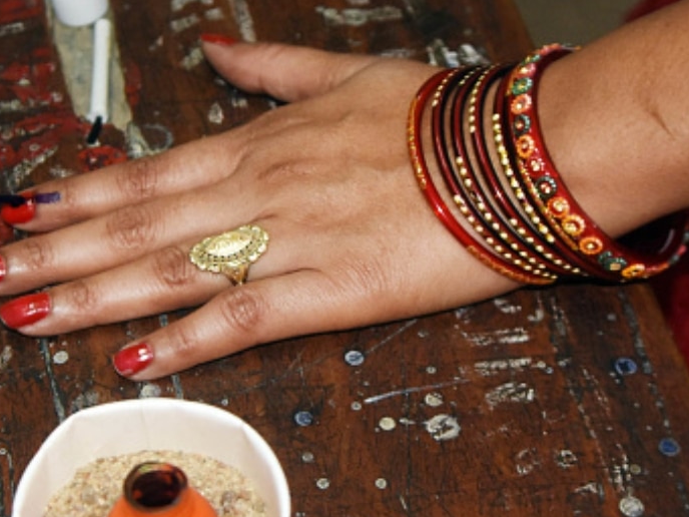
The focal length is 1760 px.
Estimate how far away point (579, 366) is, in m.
0.53
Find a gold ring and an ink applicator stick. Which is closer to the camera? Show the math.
Gold ring: at (230, 251), depth ≈ 55.7 cm
Ink applicator stick: at (83, 12), depth ≈ 63.0 cm
Comparison: 55.7 < 63.0
Answer: gold ring
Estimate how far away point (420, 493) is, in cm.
50.5
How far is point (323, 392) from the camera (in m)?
0.53
